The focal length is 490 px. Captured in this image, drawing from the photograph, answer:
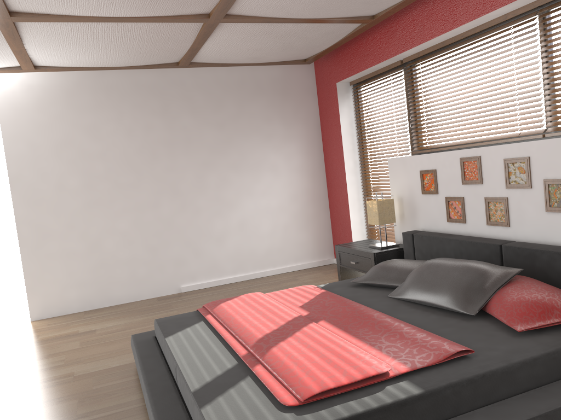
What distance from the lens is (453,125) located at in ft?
13.2

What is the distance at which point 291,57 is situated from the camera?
504 centimetres

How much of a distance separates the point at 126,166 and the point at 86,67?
1053mm

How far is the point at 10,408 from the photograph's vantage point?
2822 millimetres

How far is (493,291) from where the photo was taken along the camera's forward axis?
8.47ft

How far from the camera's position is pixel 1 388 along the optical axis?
3.15 meters

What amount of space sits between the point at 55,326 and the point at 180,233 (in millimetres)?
1526

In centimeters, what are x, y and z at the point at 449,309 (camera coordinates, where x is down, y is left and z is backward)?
(54, -92, -264)

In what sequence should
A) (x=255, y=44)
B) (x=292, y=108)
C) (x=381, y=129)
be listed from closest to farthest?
(x=255, y=44)
(x=381, y=129)
(x=292, y=108)

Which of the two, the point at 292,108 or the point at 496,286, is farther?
the point at 292,108

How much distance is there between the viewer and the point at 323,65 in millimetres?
5611

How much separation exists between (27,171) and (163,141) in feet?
4.44

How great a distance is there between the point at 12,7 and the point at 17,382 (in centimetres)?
241

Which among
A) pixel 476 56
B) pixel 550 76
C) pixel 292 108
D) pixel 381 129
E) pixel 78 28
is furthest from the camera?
pixel 292 108

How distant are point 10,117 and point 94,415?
331 centimetres

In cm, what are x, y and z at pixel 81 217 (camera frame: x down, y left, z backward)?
(8, 203, -495)

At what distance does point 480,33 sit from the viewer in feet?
12.0

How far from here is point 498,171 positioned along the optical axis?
10.8ft

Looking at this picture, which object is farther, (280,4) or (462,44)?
(462,44)

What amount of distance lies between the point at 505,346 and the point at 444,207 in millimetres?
1838

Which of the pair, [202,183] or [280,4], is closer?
[280,4]

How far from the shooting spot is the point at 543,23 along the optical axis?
3.18 m

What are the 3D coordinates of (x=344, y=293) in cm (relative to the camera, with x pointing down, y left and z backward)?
(58, -44, -332)
